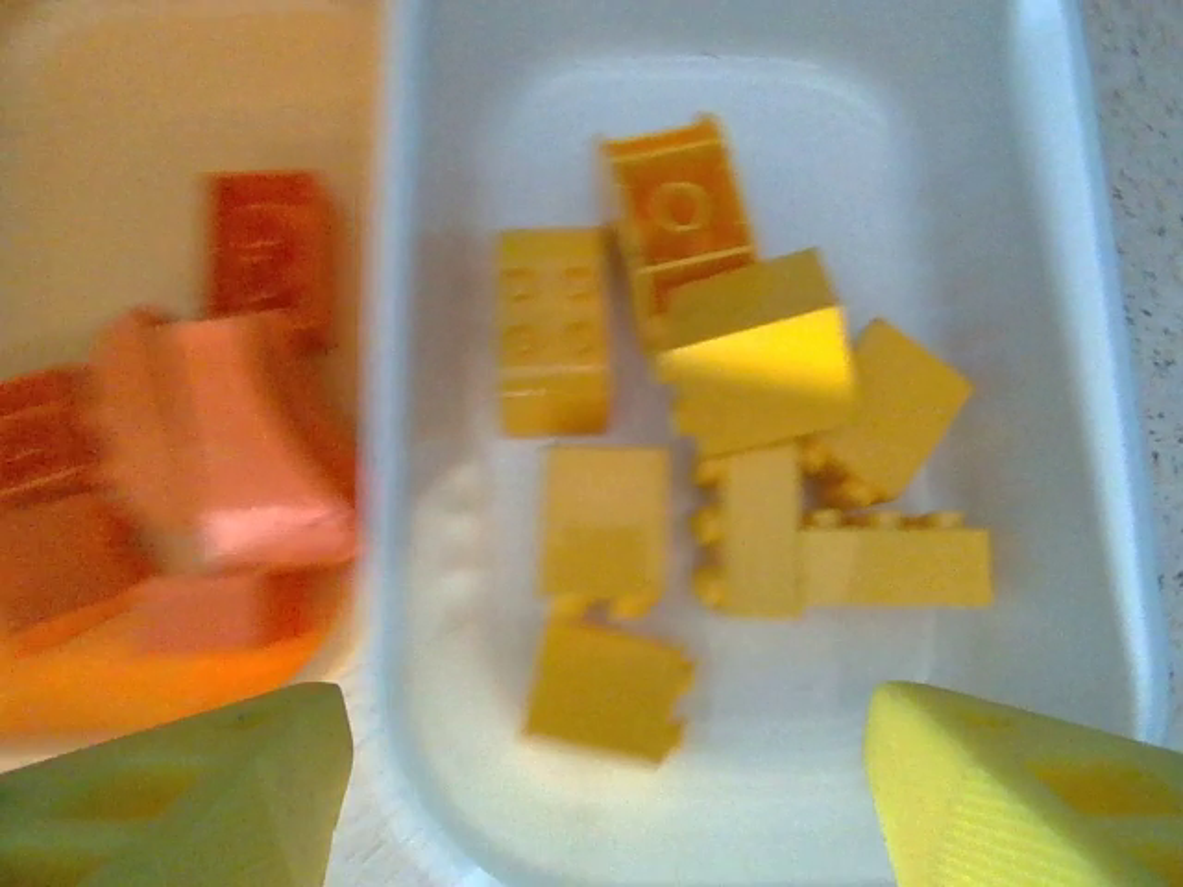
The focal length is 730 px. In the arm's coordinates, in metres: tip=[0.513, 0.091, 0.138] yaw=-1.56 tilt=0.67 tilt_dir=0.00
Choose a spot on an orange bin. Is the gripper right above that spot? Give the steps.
Orange bin: pixel (169, 111)
Spot straight below the gripper: (601, 660)
Error right in the picture ≈ -0.139 m
Error up in the picture ≈ 0.172 m
Picture right, in the arm's axes = (cos(yaw), sin(yaw)) = (cos(-1.56), sin(-1.56)) = (0.011, -1.000)
Picture up, in the arm's axes = (-sin(yaw), cos(yaw)) = (1.000, 0.011)
Move = error right × picture right + error up × picture up = -0.139 × (0.011, -1.000) + 0.172 × (1.000, 0.011) = (0.170, 0.141) m
New position = tip + move = (0.513, 0.091) + (0.170, 0.141) = (0.683, 0.232) m
Length of the move = √(0.170² + 0.141²) = 0.221 m
Lined up (within 0.02 m)? 0.221 ≥ 0.02, so no
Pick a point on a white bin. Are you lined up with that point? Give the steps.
White bin: pixel (427, 612)
Spot straight below the gripper: (601, 660)
Error right in the picture ≈ -0.040 m
Error up in the picture ≈ 0.012 m
Picture right, in the arm's axes = (cos(yaw), sin(yaw)) = (cos(-1.56), sin(-1.56)) = (0.011, -1.000)
Picture up, in the arm's axes = (-sin(yaw), cos(yaw)) = (1.000, 0.011)
Move = error right × picture right + error up × picture up = -0.040 × (0.011, -1.000) + 0.012 × (1.000, 0.011) = (0.012, 0.040) m
New position = tip + move = (0.513, 0.091) + (0.012, 0.040) = (0.525, 0.131) m
Length of the move = √(0.012² + 0.040²) = 0.042 m
Lined up (within 0.02 m)? 0.042 ≥ 0.02, so no
